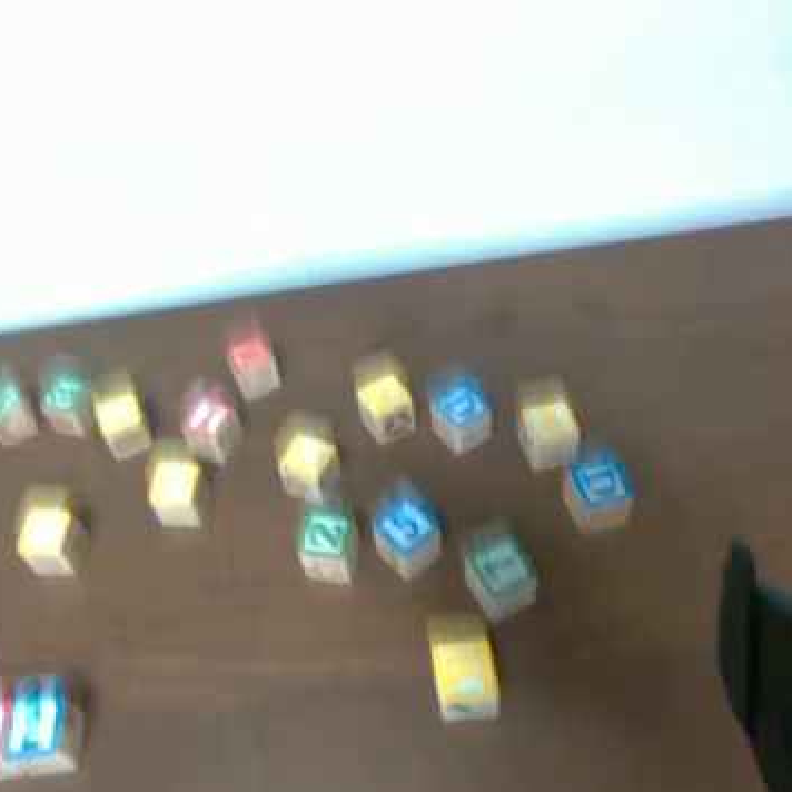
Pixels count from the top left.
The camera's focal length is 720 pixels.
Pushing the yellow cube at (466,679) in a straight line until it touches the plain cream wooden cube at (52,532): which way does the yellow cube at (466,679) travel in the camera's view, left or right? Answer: left
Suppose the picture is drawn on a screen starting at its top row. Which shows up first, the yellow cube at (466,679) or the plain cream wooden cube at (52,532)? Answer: the plain cream wooden cube
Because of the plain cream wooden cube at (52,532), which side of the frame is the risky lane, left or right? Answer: left
